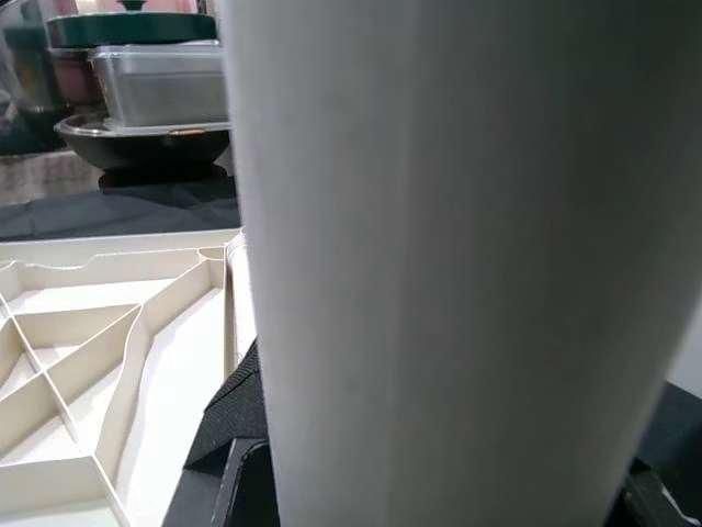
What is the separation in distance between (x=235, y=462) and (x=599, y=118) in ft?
0.203

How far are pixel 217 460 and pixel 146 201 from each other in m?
0.689

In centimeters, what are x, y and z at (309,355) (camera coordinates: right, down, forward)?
(-0.5, 1.1, 5.3)

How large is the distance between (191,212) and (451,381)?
2.112ft

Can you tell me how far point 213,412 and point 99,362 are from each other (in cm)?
30.9

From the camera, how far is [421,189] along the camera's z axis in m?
0.041

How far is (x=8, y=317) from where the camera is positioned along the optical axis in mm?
368

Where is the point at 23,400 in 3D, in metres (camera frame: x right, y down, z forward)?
(-0.214, 0.090, 0.287)

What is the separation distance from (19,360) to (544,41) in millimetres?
414

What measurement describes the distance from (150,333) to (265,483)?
340 millimetres

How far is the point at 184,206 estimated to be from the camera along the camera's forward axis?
2.155ft

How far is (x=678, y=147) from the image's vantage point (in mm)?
40

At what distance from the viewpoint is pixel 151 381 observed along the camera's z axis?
0.323 meters

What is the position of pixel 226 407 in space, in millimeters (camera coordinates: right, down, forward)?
(-20, 23, 71)

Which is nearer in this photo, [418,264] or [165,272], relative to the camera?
[418,264]

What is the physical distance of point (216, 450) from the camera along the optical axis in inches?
2.57

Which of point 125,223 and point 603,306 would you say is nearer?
point 603,306

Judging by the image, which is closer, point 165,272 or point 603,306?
point 603,306

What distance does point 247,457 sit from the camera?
0.064 m

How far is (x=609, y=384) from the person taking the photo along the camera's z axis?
0.051m

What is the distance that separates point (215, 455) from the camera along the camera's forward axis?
0.065 m
